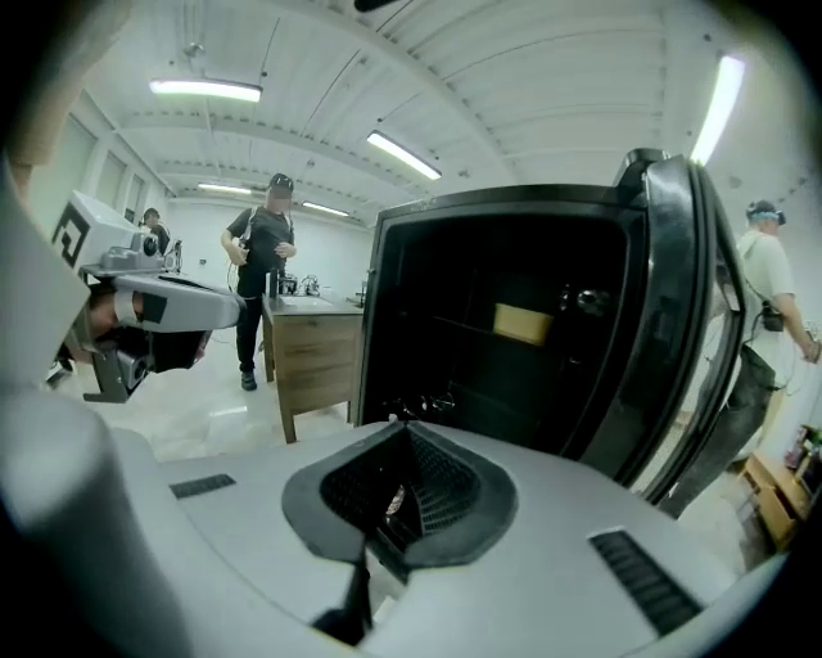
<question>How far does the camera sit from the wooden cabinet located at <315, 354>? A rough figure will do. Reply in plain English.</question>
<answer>The wooden cabinet located at <315, 354> sits 90 cm from the camera.</answer>
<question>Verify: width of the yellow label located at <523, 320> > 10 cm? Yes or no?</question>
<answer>No</answer>
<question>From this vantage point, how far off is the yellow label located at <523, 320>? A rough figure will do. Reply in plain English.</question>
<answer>The yellow label located at <523, 320> appears at a camera distance of 30 cm.</answer>
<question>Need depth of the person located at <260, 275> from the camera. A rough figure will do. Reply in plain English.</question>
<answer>From where the picture was taken, the person located at <260, 275> is about 116 cm away.</answer>
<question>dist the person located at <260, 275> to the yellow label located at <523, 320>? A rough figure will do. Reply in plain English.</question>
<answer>The direct distance between the person located at <260, 275> and the yellow label located at <523, 320> works out to 160 cm.</answer>
